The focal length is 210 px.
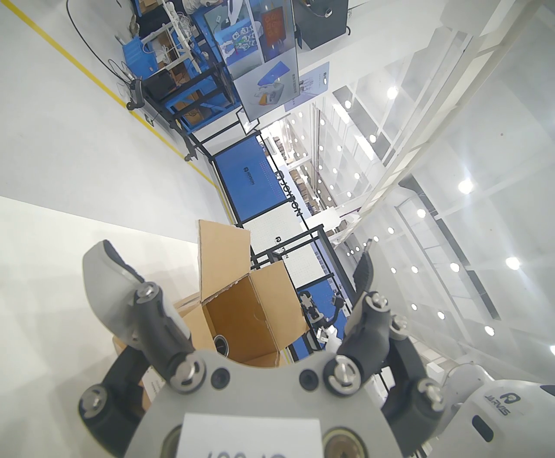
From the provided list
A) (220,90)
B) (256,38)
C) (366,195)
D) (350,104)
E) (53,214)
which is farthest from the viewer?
(366,195)

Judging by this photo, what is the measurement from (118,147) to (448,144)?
554.5cm

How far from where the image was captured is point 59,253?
28.7 cm

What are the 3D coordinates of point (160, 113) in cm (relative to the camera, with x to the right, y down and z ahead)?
(-123.4, -139.0, 237.4)

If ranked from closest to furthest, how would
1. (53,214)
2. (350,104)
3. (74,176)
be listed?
(53,214) → (74,176) → (350,104)

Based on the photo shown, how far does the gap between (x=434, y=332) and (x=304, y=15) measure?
305.83 inches

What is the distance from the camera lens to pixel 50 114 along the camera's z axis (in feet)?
3.48

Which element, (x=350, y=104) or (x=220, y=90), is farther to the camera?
(x=350, y=104)

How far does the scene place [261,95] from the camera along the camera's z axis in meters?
2.53

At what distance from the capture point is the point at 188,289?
563 mm

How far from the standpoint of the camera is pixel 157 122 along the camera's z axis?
7.939 feet

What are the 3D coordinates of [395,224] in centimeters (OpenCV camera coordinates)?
(381.6, -23.3, 601.3)

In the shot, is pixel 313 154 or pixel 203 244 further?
pixel 313 154

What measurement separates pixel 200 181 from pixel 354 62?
10.074 ft

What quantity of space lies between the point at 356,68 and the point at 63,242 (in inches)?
173.46

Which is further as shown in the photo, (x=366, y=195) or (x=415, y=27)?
(x=366, y=195)

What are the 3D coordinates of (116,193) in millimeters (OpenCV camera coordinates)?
(-977, -257, 1330)

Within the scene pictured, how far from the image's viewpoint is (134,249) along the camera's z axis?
1.433ft

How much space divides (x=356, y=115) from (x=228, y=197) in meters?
3.66

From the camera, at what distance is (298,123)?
17.978ft

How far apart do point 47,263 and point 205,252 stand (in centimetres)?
21.5

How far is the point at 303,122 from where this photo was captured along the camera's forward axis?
541.3cm

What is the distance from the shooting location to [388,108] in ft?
13.97
